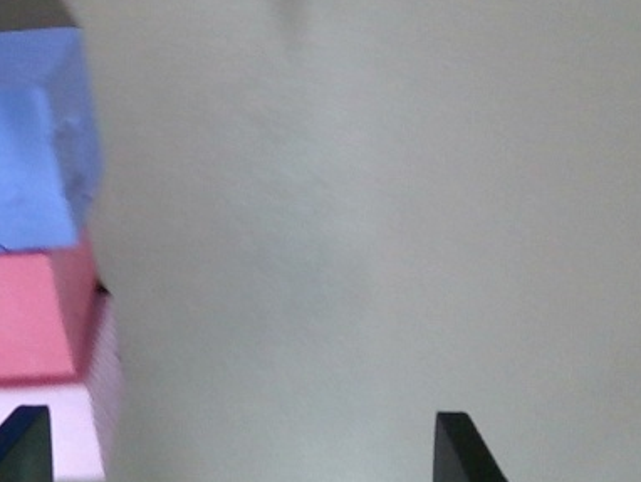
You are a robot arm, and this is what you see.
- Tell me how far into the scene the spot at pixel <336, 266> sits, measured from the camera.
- 12.5 inches
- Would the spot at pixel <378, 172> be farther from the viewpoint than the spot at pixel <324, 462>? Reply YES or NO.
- NO
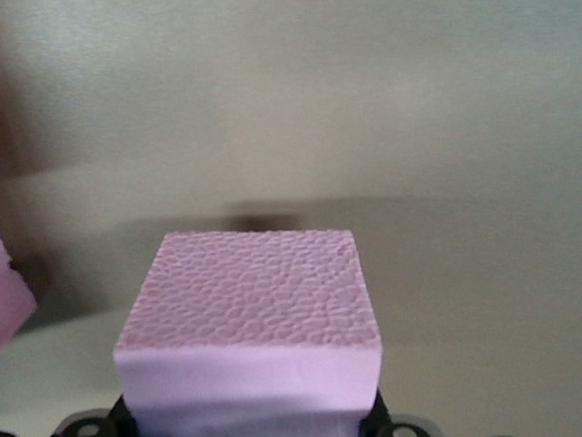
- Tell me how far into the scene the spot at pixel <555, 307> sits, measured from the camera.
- 8.5 inches
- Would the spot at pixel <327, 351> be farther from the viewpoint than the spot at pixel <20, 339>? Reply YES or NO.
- NO
